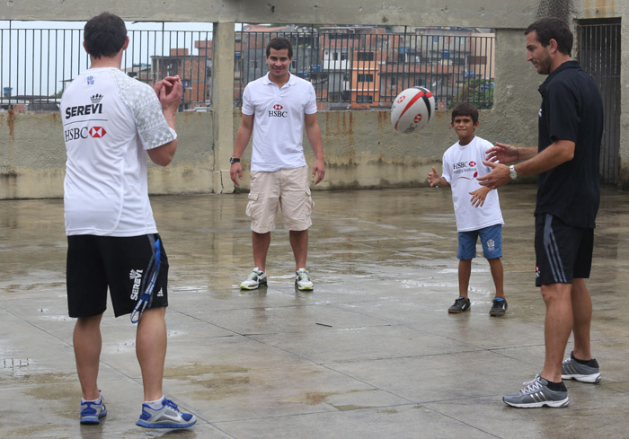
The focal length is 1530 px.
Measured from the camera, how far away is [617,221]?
20.0 m

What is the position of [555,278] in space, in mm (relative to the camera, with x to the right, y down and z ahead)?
(1272, 313, 8087)

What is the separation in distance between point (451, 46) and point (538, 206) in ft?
66.5

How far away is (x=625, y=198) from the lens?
2428 centimetres

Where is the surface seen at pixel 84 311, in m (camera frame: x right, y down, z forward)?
(-1.10, 0.44, 7.32)

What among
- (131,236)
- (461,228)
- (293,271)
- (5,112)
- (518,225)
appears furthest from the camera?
(5,112)

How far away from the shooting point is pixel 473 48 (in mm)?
28512

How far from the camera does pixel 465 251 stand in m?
11.6

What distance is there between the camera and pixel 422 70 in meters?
28.1

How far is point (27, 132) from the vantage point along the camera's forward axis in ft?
79.7

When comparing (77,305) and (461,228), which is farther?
(461,228)

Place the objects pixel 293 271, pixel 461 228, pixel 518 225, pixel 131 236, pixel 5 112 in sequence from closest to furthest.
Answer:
1. pixel 131 236
2. pixel 461 228
3. pixel 293 271
4. pixel 518 225
5. pixel 5 112

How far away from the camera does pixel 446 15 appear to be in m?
27.3

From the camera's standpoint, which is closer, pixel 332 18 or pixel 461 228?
pixel 461 228

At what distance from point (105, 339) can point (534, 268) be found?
5533mm

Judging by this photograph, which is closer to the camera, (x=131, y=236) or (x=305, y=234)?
(x=131, y=236)

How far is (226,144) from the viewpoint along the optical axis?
25.7 metres

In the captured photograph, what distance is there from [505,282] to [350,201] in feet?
35.3

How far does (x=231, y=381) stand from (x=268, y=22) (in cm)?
1798

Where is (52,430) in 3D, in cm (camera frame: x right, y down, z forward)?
(-122, 98, 715)

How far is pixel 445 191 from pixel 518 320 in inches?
612

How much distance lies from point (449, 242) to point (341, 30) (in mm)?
10846

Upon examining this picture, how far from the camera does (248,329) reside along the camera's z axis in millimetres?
10471
